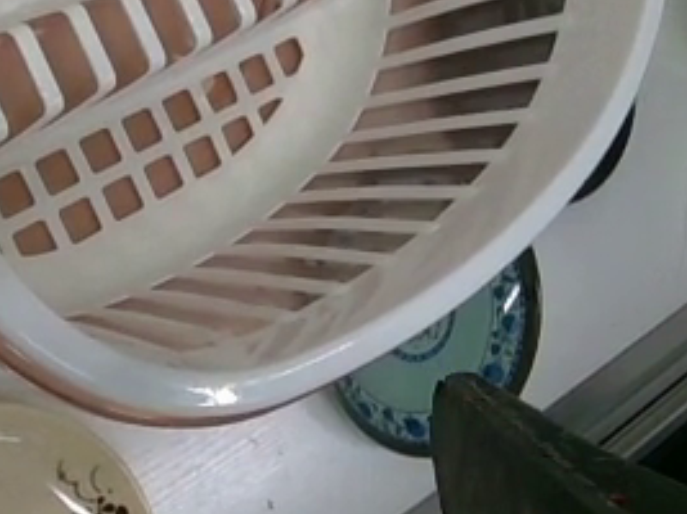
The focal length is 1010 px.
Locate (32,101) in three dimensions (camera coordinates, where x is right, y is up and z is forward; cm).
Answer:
(-11.1, 5.6, 35.2)

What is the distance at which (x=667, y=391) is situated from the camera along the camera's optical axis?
0.659 metres

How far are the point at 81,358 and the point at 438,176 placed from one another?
191mm

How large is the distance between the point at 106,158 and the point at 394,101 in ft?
0.425

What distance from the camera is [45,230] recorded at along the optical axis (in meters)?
0.399

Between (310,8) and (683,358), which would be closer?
(310,8)

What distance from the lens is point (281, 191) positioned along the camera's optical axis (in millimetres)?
452

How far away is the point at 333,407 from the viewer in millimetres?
493

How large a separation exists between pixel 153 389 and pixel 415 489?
0.982ft

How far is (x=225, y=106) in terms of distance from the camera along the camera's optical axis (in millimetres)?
455

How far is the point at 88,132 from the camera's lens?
0.411 metres

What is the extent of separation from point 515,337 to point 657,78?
8.26 inches

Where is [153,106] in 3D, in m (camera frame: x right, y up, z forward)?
(-0.082, 0.065, 0.430)

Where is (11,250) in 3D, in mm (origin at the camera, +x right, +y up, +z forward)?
(-131, 3, 387)

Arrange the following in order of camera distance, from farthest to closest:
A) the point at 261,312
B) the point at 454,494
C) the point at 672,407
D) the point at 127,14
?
the point at 672,407 → the point at 127,14 → the point at 261,312 → the point at 454,494

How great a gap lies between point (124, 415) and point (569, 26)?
0.788 feet

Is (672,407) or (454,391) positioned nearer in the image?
(454,391)

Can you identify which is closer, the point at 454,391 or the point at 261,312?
the point at 454,391

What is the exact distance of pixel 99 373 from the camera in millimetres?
240

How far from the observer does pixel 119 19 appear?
37.5cm

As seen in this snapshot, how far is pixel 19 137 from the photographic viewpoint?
39.1 centimetres

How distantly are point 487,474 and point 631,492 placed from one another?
2.7 centimetres

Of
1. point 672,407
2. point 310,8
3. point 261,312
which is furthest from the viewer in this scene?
point 672,407
